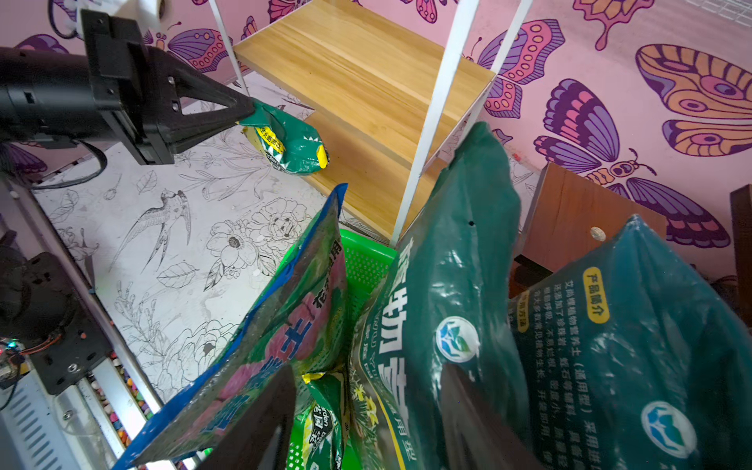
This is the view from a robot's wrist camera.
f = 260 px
Given the gripper's current pointing direction, how far ahead of the fingertips is the green basket @ x=369, y=258? Round it.
Answer: 25 centimeters
